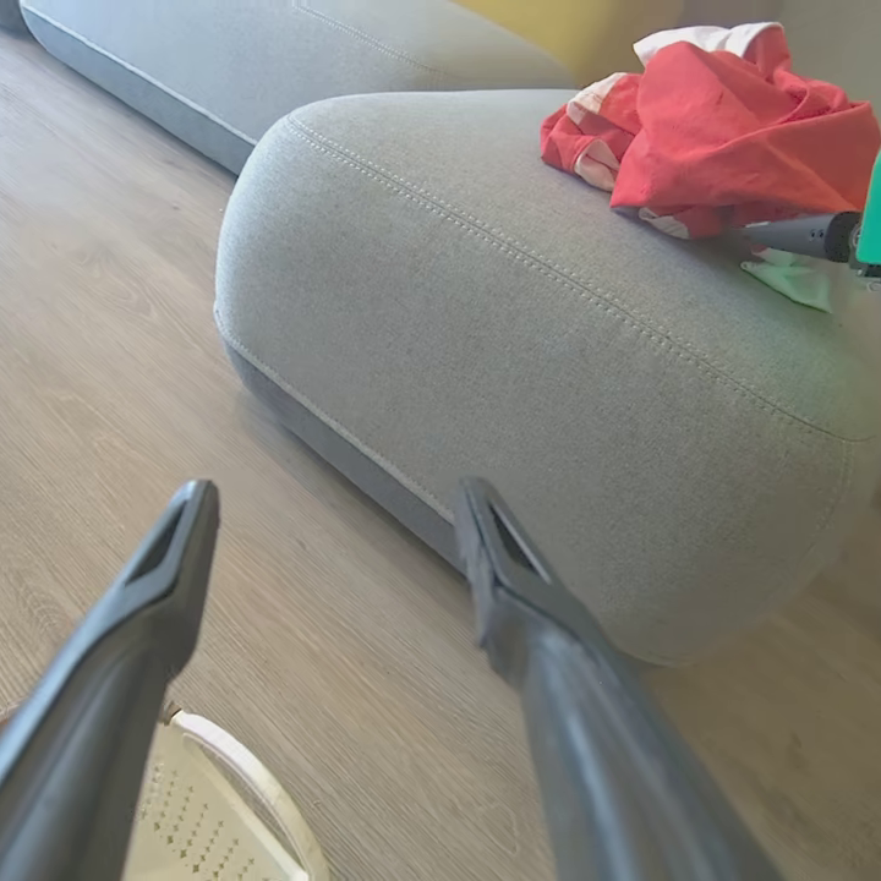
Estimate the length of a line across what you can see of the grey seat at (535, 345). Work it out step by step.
Physical size ≈ 53.8 cm
Edges: (248, 164), (846, 541)
Size in pixels = √((846 - 248)² + (541 - 164)²) = 707 px
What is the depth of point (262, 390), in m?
0.626
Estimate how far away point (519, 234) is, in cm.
42.2
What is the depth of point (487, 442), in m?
0.463
